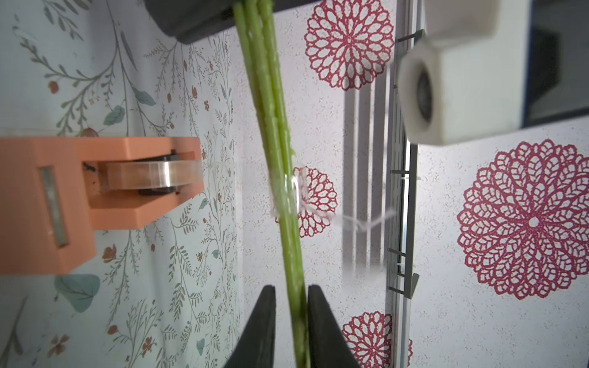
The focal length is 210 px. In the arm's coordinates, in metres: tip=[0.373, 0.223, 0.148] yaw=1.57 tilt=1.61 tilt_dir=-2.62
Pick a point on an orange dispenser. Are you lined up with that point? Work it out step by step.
Orange dispenser: at (78, 185)
Spot straight below the gripper: (0, 319)
Error right in the picture ≈ -0.052 m, ignoring height (the point only appears right of the landing spot because of the viewpoint)
Error up in the picture ≈ -0.025 m, ignoring height (the point only appears above the landing spot because of the viewpoint)
Picture right, in the arm's axes = (cos(yaw), sin(yaw)) = (cos(1.57), sin(1.57)) = (0.001, 1.000)
Picture up, in the arm's axes = (-sin(yaw), cos(yaw)) = (-1.000, 0.001)
Move = error right × picture right + error up × picture up = -0.052 × (0.001, 1.000) + (-0.025) × (-1.000, 0.001) = (0.025, -0.052) m
New position = tip + move = (0.373, 0.223) + (0.025, -0.052) = (0.398, 0.171) m
Length of the move = √(0.025² + (-0.052)²) = 0.058 m
Lined up (within 0.02 m)? 0.058 ≥ 0.02, so no
